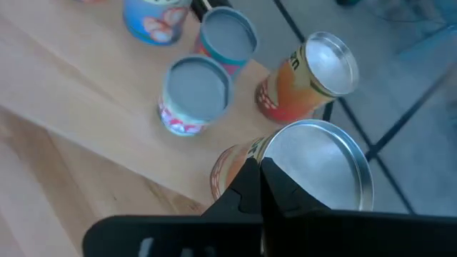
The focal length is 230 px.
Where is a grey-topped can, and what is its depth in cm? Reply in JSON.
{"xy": [227, 38], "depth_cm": 25.7}
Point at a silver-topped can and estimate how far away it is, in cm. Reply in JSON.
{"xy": [196, 99], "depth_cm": 20.2}
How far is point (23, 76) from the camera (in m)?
0.207
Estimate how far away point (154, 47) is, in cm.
27.0
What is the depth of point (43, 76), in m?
0.213
